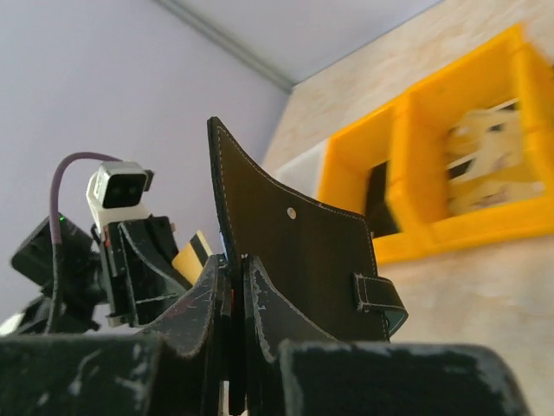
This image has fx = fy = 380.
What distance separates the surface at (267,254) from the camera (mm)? 155 millimetres.
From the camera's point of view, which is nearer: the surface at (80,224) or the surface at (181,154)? The surface at (80,224).
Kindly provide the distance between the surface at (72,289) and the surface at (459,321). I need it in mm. 377 millimetres.
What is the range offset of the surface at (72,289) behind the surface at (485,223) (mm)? 49 millimetres.
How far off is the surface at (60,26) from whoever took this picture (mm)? 740 millimetres.
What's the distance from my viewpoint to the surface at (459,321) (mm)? 345 millimetres.
